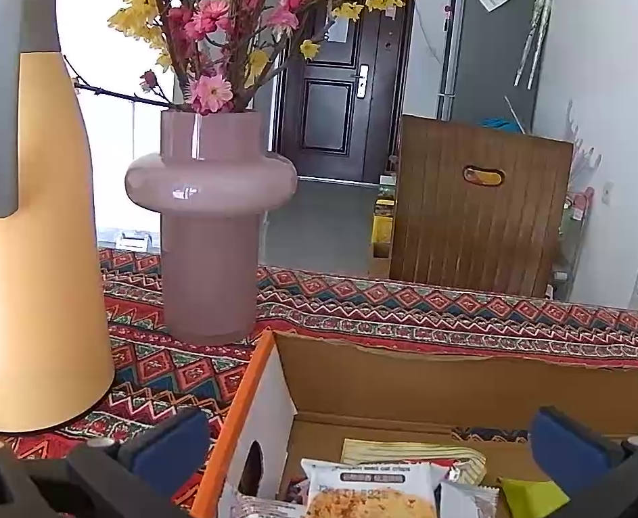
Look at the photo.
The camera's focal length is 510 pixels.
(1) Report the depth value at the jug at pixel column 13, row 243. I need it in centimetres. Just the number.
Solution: 26.0
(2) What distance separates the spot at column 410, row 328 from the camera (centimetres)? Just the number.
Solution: 49.9
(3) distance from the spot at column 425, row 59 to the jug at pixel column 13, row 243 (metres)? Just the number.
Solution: 4.461
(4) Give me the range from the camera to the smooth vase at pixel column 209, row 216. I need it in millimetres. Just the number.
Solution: 394
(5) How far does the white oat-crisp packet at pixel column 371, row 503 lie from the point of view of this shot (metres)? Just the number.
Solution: 0.173
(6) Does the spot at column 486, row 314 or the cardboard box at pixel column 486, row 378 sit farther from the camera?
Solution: spot at column 486, row 314
